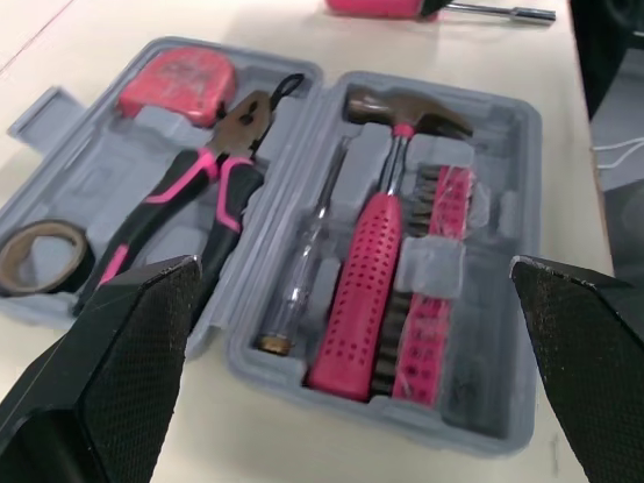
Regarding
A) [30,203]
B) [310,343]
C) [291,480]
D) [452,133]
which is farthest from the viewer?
[452,133]

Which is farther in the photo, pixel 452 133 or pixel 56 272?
pixel 452 133

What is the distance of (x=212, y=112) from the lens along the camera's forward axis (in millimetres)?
259

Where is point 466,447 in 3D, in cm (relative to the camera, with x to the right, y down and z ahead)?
(4.9, 7.0, 15.5)

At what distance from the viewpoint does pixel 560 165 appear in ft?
0.850

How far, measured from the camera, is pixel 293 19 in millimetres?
352

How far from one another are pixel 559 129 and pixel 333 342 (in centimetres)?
20.3

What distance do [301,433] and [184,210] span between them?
0.118 meters

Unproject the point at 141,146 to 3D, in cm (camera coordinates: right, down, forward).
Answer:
(-10.0, -5.3, 25.0)

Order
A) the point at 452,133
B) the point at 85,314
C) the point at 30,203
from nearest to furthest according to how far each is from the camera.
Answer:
the point at 85,314 → the point at 30,203 → the point at 452,133

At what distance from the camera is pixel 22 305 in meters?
0.186

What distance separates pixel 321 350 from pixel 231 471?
54mm

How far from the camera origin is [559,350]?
85 millimetres

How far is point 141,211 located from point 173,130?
2.28 inches

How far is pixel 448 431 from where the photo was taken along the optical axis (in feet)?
0.517

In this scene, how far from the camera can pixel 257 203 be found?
0.220 metres

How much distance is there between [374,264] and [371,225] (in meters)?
0.022

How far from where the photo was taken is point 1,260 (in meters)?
0.203

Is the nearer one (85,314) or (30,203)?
(85,314)

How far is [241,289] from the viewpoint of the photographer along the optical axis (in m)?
0.192

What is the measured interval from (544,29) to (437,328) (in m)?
0.286

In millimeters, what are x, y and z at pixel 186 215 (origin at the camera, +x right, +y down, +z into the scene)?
(-66, -13, 222)

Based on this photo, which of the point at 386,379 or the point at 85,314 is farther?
the point at 386,379
